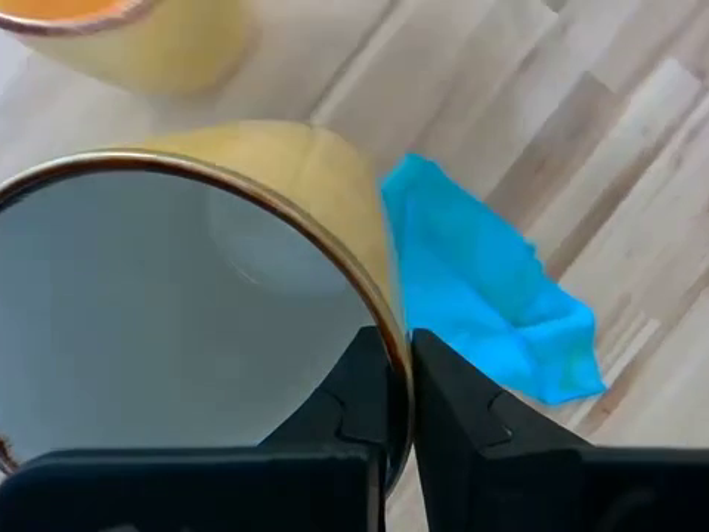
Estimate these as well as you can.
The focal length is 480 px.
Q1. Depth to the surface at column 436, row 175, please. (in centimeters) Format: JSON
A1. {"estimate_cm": 37.3}

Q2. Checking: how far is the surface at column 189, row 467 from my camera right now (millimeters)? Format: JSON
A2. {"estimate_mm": 35}

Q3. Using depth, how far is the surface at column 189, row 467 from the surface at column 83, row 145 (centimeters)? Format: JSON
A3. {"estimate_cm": 42.5}

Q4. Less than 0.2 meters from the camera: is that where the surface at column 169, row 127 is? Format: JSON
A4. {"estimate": false}

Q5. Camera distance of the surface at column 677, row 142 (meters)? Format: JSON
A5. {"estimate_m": 0.386}

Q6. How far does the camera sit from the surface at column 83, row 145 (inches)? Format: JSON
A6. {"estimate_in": 15.3}

